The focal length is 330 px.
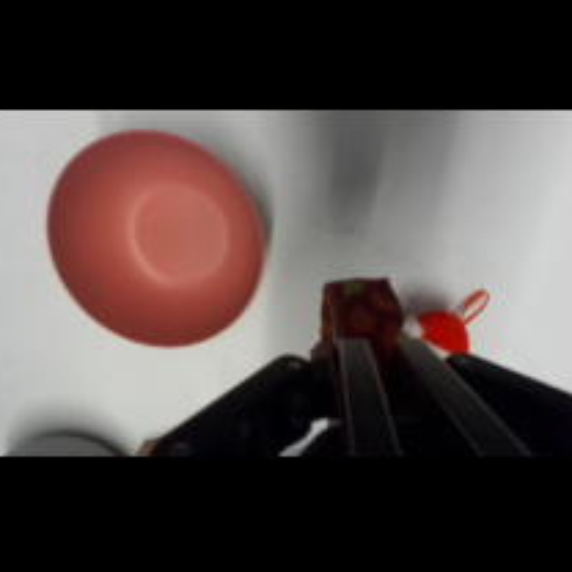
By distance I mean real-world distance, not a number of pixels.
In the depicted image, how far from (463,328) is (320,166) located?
0.630 ft

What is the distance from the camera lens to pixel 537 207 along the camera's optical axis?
0.30 m

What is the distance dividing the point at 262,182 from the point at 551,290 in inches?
11.66

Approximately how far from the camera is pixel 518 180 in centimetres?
29.4

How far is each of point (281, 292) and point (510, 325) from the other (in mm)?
232

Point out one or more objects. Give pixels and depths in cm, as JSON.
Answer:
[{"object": "pink bowl", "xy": [158, 237], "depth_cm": 31.9}, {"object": "ball", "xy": [446, 334], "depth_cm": 28.5}]

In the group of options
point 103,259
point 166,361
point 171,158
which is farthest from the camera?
point 166,361

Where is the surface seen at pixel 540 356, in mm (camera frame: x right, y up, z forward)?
(262, -72, 339)

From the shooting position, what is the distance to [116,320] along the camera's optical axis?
0.29 metres

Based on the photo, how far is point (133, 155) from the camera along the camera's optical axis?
27.2 centimetres

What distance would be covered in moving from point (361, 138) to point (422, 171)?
0.202 ft

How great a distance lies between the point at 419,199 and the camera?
0.990 ft

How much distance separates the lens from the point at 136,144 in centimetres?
25.9

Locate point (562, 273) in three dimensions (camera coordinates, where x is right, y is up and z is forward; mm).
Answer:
(264, 12, 315)

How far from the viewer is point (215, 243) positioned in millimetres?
319

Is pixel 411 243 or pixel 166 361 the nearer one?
pixel 411 243

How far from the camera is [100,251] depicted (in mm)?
303

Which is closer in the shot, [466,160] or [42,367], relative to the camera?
[466,160]
